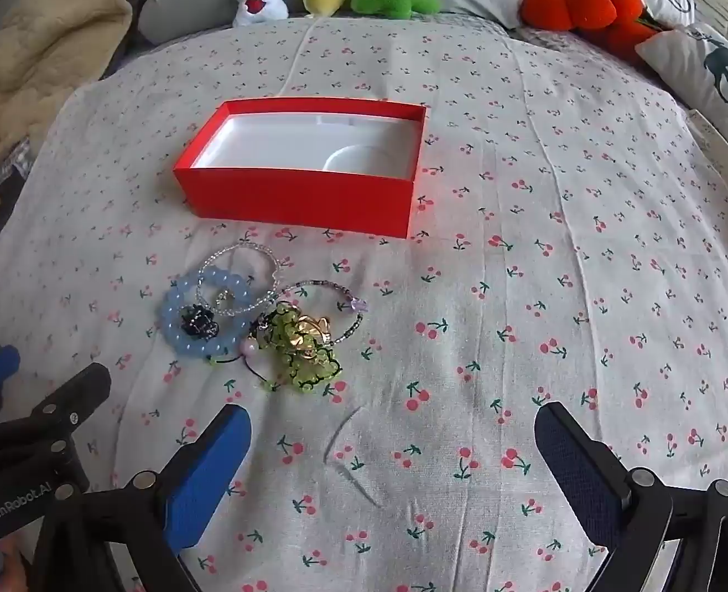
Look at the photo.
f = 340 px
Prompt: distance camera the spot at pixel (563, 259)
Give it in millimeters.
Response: 222 millimeters

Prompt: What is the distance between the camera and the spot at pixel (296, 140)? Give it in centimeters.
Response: 24.8 centimeters

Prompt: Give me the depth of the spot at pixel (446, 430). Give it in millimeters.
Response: 166 millimeters

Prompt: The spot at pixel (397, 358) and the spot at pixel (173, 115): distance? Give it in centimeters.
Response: 40.6 centimeters

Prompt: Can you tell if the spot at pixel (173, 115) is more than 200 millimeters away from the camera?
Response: Yes

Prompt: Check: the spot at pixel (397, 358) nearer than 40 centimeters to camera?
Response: Yes

